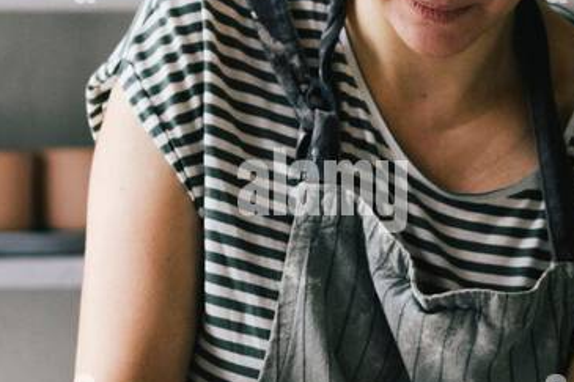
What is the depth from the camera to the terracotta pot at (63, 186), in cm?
273.4
